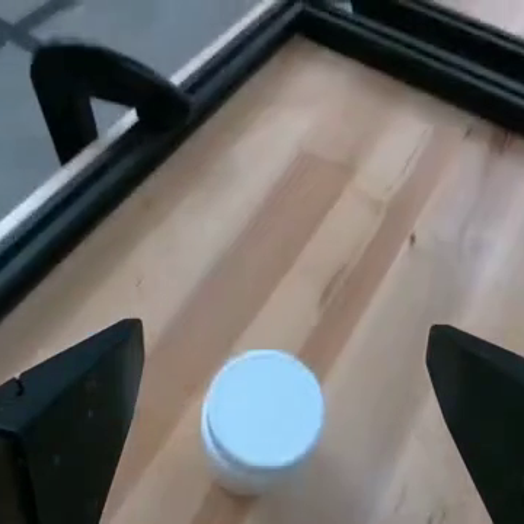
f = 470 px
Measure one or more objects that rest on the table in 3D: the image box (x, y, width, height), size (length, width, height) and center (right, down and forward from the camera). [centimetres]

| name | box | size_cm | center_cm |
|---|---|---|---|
| white bottle | [201, 349, 124, 146] | [3.7, 3.5, 7.1] | [-0.3, 6.3, 17.0] |

